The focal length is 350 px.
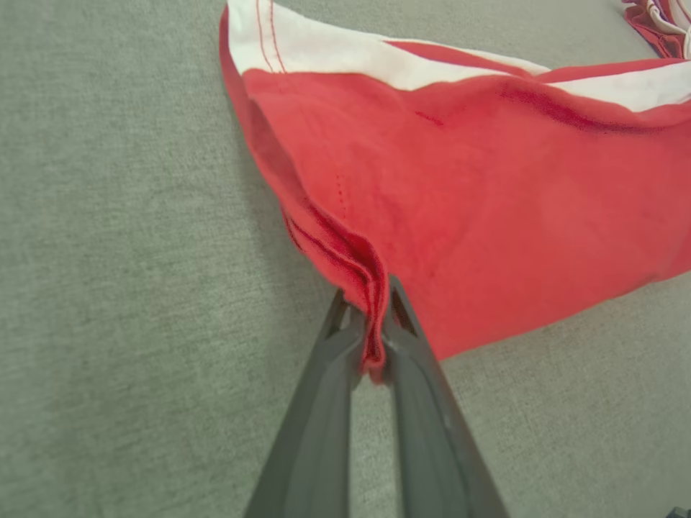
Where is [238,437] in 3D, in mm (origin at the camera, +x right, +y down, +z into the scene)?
(-33, 55, 106)

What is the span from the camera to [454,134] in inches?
7.31

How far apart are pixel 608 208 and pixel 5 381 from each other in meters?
0.29

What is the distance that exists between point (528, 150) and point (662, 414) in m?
0.17

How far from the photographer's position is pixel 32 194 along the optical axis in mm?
112

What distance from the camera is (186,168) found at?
0.436ft

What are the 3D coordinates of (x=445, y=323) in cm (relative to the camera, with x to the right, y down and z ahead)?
(4.2, 2.7, 14.4)

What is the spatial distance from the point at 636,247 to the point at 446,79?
154 millimetres

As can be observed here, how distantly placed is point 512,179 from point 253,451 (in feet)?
0.58

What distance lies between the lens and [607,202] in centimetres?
20.8

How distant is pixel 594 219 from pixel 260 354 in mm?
202

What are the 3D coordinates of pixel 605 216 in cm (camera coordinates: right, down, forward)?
(15.6, -2.6, 20.3)

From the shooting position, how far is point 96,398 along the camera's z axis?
0.10 meters

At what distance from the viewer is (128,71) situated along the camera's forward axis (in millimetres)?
143

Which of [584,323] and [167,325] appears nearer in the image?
[167,325]

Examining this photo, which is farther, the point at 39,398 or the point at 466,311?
the point at 466,311

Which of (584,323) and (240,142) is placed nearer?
(240,142)

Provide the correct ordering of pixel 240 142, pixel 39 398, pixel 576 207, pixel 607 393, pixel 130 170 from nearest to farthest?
pixel 39 398 → pixel 130 170 → pixel 240 142 → pixel 607 393 → pixel 576 207

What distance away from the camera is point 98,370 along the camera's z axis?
10.0 cm

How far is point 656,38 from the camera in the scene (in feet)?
1.25

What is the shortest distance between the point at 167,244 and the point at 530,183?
0.597 ft

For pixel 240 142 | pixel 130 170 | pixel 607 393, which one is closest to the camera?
pixel 130 170

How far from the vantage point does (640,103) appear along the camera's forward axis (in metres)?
0.24
